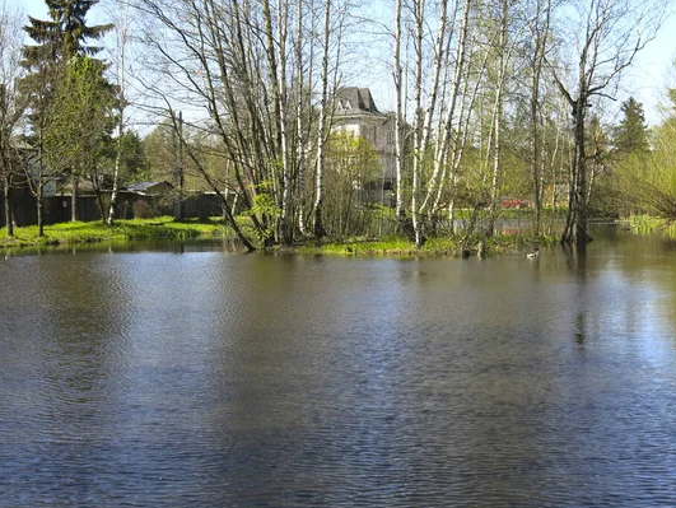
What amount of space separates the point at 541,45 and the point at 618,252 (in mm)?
8585

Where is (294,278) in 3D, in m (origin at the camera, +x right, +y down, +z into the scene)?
(-0.93, 0.52, 19.95)

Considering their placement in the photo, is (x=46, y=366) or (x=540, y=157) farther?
(x=540, y=157)

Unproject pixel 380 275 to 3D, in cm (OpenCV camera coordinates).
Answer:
(93, 48, 2054)

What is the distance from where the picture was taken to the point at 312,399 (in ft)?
27.2

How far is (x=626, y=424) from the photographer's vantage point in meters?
7.28

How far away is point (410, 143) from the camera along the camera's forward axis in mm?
35439

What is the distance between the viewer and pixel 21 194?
4719 cm

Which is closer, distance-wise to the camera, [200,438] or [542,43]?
[200,438]

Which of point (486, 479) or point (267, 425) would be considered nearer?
point (486, 479)

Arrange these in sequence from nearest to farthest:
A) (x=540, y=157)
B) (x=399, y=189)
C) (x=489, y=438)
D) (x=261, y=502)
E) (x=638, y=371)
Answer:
(x=261, y=502), (x=489, y=438), (x=638, y=371), (x=399, y=189), (x=540, y=157)

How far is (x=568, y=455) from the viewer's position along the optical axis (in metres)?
6.45

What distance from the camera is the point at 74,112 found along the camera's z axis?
40768 mm

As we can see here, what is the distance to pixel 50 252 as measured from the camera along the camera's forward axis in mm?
30990

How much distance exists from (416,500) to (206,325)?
786 cm

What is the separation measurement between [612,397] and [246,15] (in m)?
21.1

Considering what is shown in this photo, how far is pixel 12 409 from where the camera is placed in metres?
7.93

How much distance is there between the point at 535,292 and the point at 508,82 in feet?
65.3

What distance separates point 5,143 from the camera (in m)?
37.8

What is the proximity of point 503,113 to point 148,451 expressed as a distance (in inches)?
1371

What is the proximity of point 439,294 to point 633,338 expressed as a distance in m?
5.36

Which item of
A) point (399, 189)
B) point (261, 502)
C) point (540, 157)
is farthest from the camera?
point (540, 157)

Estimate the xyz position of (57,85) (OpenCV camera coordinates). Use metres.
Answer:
(-12.44, -7.46, 41.50)
